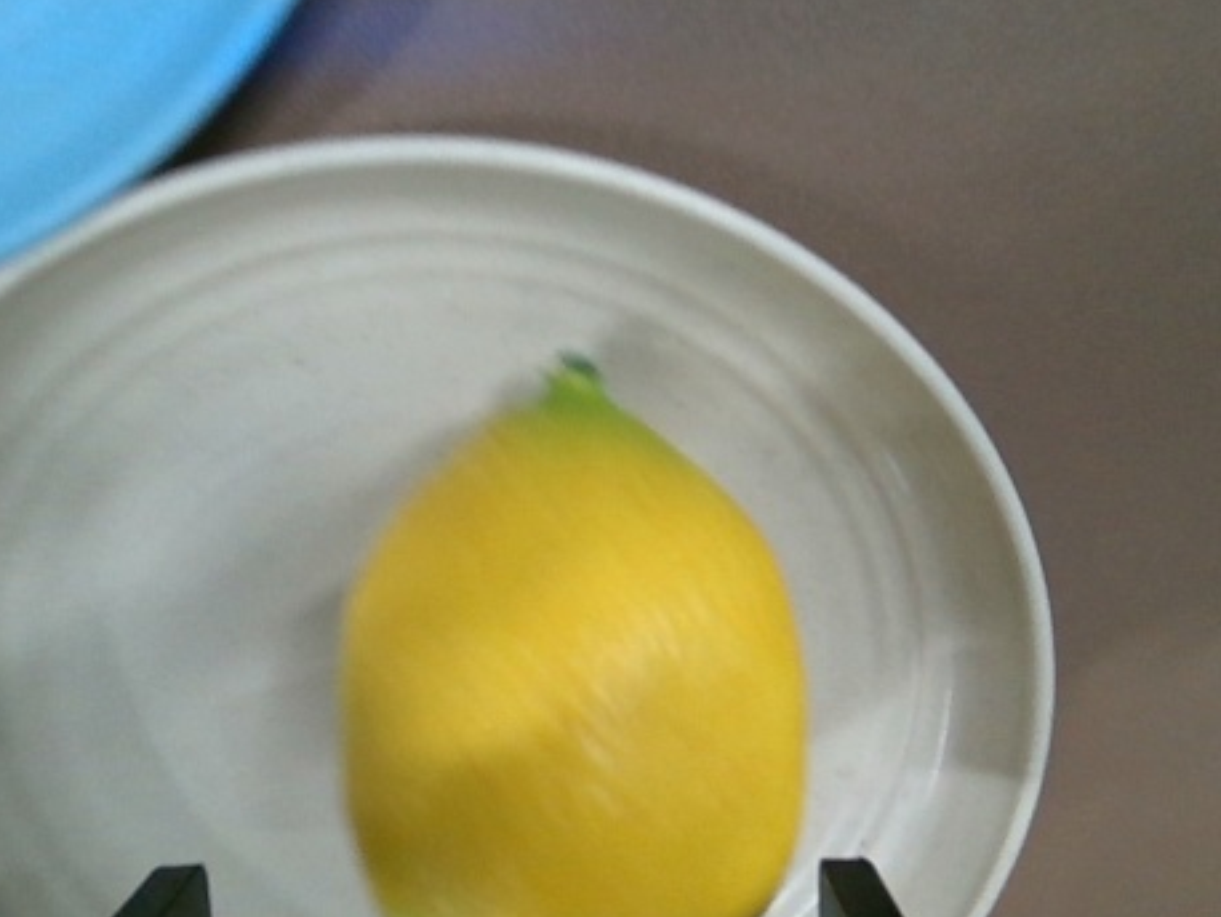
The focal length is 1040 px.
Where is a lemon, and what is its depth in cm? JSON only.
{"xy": [577, 689], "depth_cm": 14.0}
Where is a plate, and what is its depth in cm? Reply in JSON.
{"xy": [81, 534], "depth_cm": 17.8}
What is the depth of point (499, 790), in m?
0.14
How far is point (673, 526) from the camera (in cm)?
14.8
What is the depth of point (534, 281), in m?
0.16
